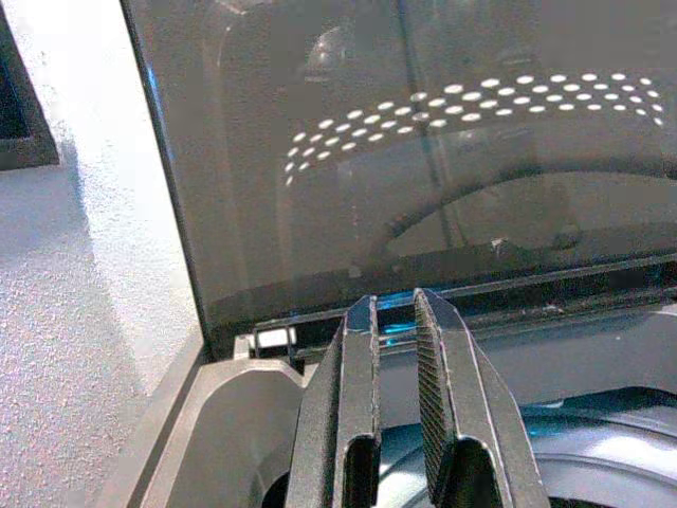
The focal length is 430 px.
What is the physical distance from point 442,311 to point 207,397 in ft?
0.67

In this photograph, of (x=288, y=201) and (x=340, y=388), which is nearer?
(x=340, y=388)

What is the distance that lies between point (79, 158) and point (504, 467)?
0.47 metres

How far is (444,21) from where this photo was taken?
0.25 metres

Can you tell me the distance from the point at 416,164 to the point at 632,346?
0.20m

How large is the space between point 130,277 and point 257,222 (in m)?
0.25

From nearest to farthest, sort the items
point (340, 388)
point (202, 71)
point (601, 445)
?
point (340, 388) < point (202, 71) < point (601, 445)

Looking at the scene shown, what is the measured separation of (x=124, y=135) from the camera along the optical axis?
42.2 cm

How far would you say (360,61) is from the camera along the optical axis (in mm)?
253

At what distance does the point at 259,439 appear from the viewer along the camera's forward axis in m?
0.25

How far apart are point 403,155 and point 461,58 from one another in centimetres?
6.6

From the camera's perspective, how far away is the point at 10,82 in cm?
35.1

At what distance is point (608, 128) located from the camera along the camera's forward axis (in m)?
0.27

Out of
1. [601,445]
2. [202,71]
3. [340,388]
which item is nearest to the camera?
[340,388]

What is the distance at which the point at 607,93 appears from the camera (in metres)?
0.27

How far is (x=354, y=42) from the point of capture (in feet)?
0.82

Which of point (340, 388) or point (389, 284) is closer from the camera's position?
point (340, 388)

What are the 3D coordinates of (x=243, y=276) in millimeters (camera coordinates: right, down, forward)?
(-64, 16, 280)

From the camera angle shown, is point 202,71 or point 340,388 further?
point 202,71

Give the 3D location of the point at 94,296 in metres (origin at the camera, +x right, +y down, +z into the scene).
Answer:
(-0.251, 0.046, 0.434)

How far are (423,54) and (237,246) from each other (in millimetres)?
164

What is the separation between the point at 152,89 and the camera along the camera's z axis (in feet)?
0.81

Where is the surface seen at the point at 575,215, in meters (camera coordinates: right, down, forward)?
(0.161, -0.025, 0.292)
